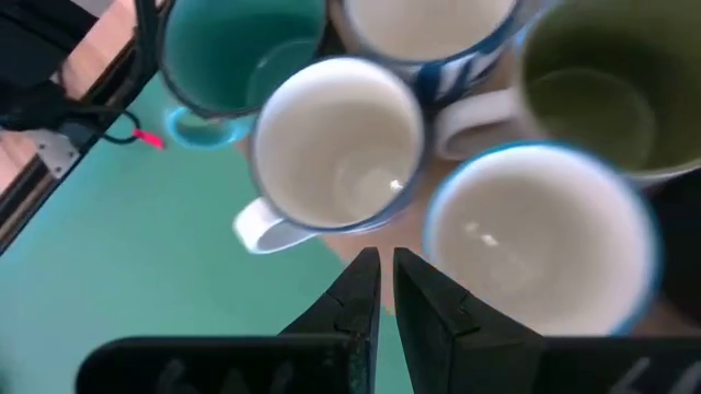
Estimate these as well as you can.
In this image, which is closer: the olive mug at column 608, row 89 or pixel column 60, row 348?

The olive mug at column 608, row 89, it seems.

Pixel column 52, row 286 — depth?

The depth is 51.6 centimetres.

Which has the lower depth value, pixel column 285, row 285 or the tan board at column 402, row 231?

The tan board at column 402, row 231 sits closer.

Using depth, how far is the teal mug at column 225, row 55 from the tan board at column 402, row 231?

It comes to 18.2 centimetres.

